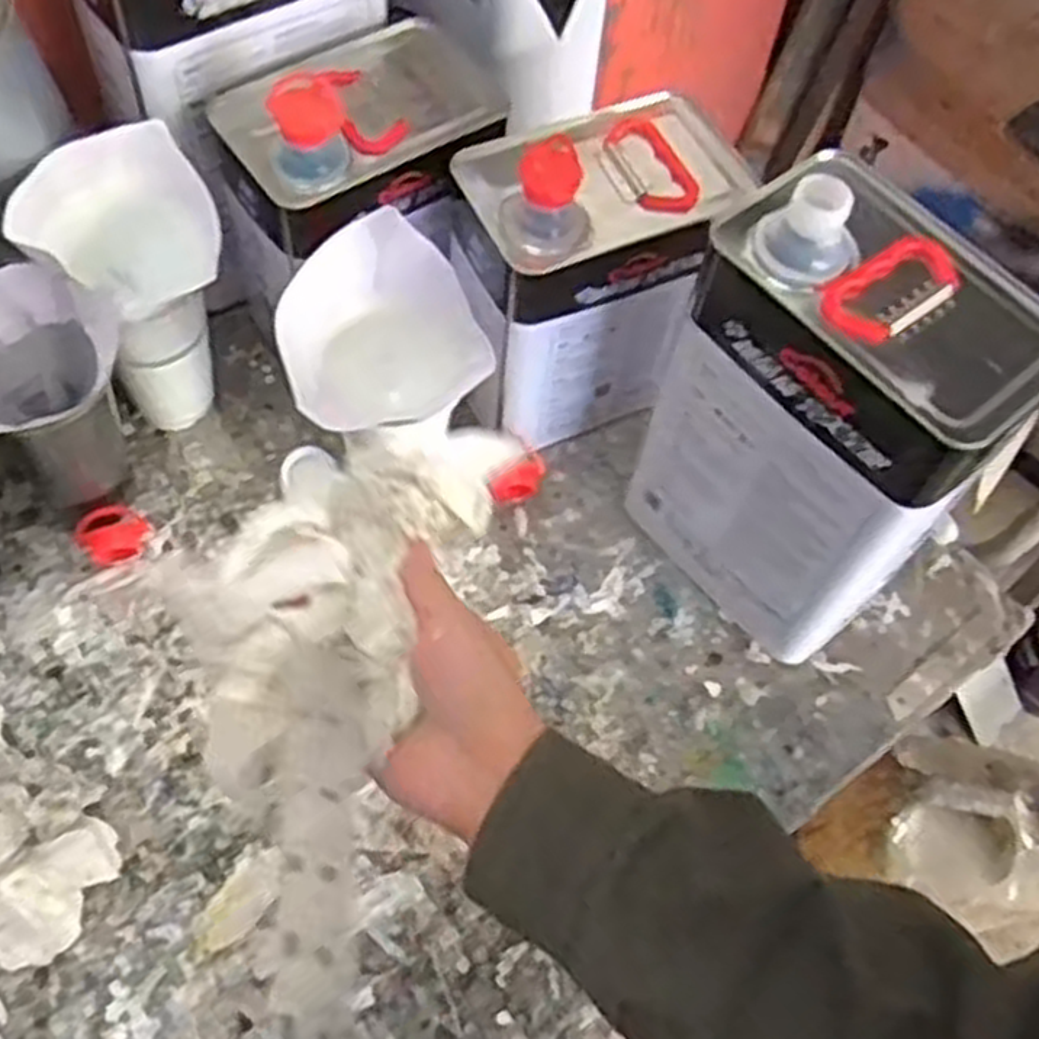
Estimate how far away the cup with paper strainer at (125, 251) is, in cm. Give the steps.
Edges: (30, 171), (212, 405)
Physical span ~ 18.9 cm
Apparent span = sqrt((212 - 30)**2 + (405 - 171)**2) = 296 px
Focal length ~ 1110 px
Depth = focal length * physical span / apparent span = 1110 * 18.9 / 296 = 70.9 cm
